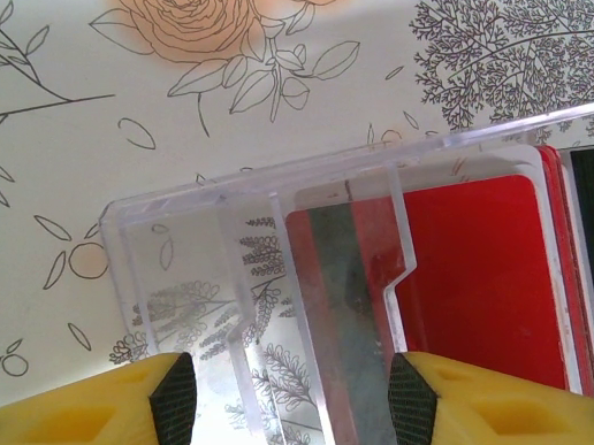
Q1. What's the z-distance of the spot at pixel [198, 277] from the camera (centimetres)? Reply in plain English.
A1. Measured from the camera, the spot at pixel [198, 277] is 12.1 cm away.

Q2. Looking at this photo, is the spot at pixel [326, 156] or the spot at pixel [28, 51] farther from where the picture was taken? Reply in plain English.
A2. Looking at the spot at pixel [326, 156] and the spot at pixel [28, 51], the one further back is the spot at pixel [326, 156].

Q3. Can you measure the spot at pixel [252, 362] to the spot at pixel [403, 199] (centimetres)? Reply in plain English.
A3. The spot at pixel [403, 199] lies at a distance from the spot at pixel [252, 362] of about 6.4 cm.

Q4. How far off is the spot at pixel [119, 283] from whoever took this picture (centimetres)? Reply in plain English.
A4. The depth of the spot at pixel [119, 283] is 11.3 cm.

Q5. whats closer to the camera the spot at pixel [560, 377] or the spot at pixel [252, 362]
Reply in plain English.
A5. In this photo, of the spot at pixel [560, 377] and the spot at pixel [252, 362], the one closer to the camera is the spot at pixel [560, 377].

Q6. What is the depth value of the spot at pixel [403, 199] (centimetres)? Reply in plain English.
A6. From the lens, the spot at pixel [403, 199] is about 10.0 cm away.

